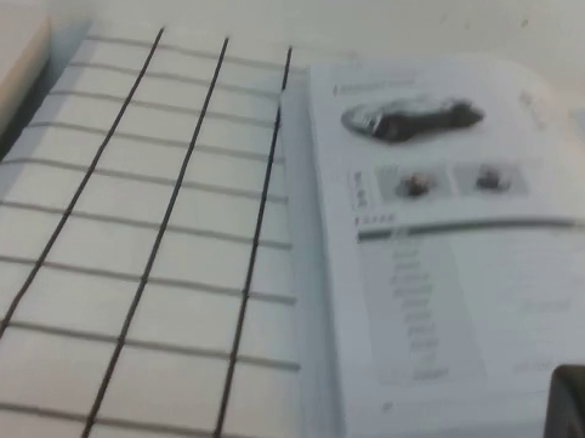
Query: Can you tell if the spot at (x=382, y=182) is more than 96 cm away from the camera? True or false?
Result: False
Query: What distance separates the spot at (x=81, y=352) from the camera in cm? Roughly is fine. Digits only.
Result: 32
Query: how far apart the spot at (x=229, y=293) and the spot at (x=382, y=182)
Report lengths in cm. Roughly is fine. Digits only.
Result: 12
Query: the depth at the spot at (x=454, y=17) in cm? Roughly is fine. Digits only.
Result: 56
Query: What is the distance between the camera and the spot at (x=209, y=273) in cm? Roughly is fine. Digits only.
Result: 37
Query: Range to the spot at (x=54, y=61) in cm? Roughly is fine. Digits only.
Result: 56
Query: Between the spot at (x=229, y=293) and the spot at (x=181, y=177), which is nearer the lens?
Result: spot at (x=229, y=293)
